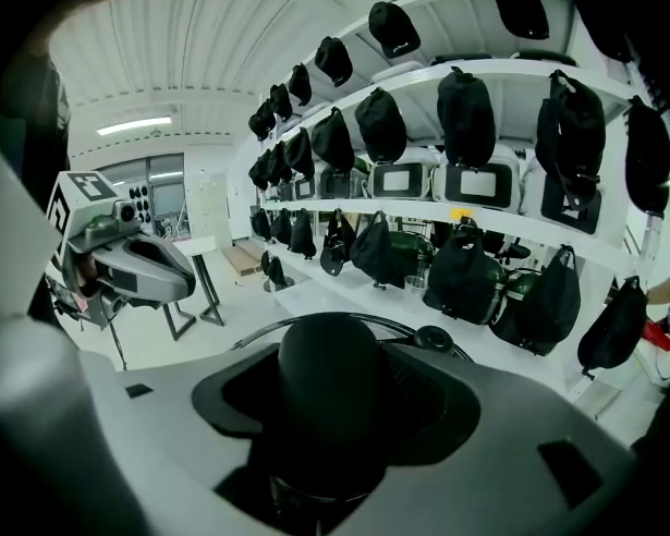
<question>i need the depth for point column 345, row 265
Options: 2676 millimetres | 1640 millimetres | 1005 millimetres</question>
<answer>1005 millimetres</answer>
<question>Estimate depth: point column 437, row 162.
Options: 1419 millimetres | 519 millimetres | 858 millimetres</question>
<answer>519 millimetres</answer>
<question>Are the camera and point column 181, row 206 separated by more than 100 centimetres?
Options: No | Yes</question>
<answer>Yes</answer>
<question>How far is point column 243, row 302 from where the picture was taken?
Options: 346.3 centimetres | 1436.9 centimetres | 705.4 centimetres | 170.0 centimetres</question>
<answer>170.0 centimetres</answer>
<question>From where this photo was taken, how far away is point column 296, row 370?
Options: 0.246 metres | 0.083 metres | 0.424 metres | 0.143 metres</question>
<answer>0.083 metres</answer>
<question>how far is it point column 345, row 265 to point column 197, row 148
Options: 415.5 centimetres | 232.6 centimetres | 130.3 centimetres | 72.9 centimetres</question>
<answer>415.5 centimetres</answer>
